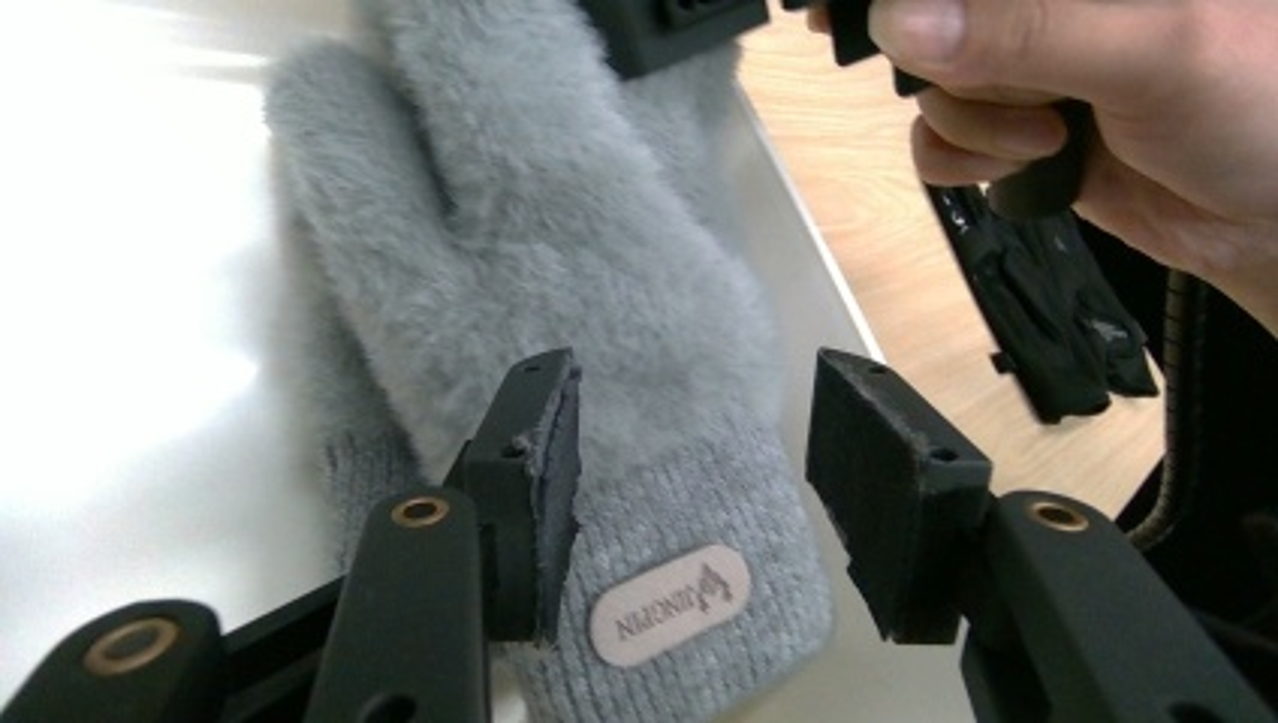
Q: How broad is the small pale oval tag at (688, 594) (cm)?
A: 1.7 cm.
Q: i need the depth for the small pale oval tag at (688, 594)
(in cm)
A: 14.7 cm.
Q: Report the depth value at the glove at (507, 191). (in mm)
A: 151 mm.
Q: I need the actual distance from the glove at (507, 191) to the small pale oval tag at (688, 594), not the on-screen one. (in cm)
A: 10.1 cm.
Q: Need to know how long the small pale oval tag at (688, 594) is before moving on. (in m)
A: 0.039 m.
